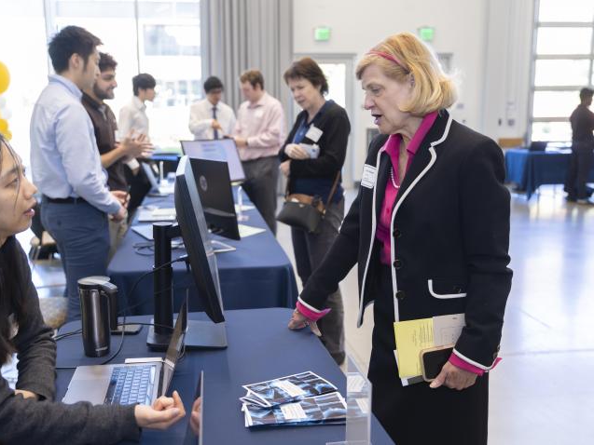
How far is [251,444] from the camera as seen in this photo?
947 millimetres

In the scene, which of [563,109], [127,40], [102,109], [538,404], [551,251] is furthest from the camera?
[563,109]

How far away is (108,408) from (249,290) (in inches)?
45.1

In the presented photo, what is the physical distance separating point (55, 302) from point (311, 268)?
49.4 inches

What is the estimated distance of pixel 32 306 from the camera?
1.21 m

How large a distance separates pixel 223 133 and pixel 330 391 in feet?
15.8

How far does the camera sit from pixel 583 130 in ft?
24.9

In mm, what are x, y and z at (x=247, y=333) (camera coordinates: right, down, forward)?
(-123, 277, 1444)

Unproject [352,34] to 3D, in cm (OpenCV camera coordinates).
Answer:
(81, -273, 854)

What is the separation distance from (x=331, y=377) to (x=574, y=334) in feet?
8.30

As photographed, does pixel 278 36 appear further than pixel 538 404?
Yes

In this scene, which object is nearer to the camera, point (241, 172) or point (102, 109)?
point (102, 109)

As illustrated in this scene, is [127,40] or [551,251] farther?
[127,40]

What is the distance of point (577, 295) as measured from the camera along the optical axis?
3936 mm

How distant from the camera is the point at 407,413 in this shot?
1.34 metres

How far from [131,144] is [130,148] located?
21mm

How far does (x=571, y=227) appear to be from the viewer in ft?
20.4

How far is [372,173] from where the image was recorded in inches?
56.5

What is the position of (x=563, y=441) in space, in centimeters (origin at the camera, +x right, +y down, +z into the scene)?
(96, 79, 218)

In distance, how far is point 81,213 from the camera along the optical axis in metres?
2.41

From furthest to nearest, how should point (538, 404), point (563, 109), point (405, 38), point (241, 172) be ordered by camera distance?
point (563, 109)
point (241, 172)
point (538, 404)
point (405, 38)

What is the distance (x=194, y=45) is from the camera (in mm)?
8119

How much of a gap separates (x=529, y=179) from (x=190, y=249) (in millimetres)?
7722
